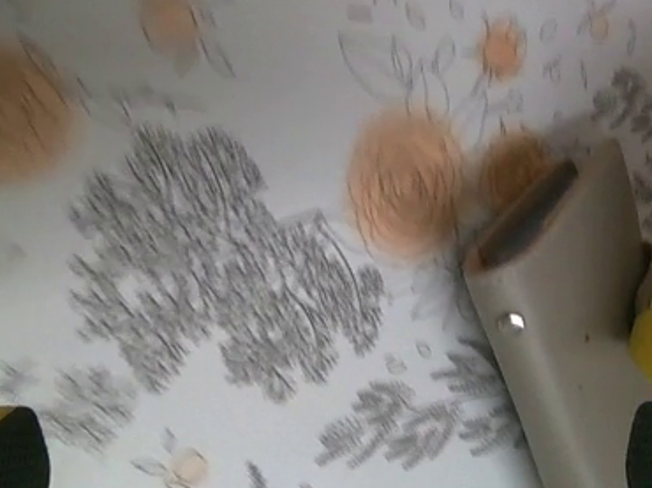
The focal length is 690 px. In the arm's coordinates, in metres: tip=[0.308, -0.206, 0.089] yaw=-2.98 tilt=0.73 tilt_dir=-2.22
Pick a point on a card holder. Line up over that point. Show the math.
Card holder: pixel (561, 272)
Spot straight below the gripper: (159, 344)
Gap right in the picture ~ 0.103 m
Gap up in the picture ~ 0.012 m
Picture right, in the arm's axes = (cos(yaw), sin(yaw)) = (cos(-2.98), sin(-2.98)) = (-0.987, -0.161)
Picture up, in the arm's axes = (-sin(yaw), cos(yaw)) = (0.161, -0.987)
Move = gap right * picture right + gap up * picture up = 0.103 * (-0.987, -0.161) + 0.012 * (0.161, -0.987) = (-0.100, -0.028) m
Goal = tip + move = (0.308, -0.206) + (-0.100, -0.028) = (0.208, -0.234) m
Distance to move = sqrt((-0.100)**2 + (-0.028)**2) = 0.104 m
Already lined up (within 0.02 m)? 0.104 >= 0.02, so no
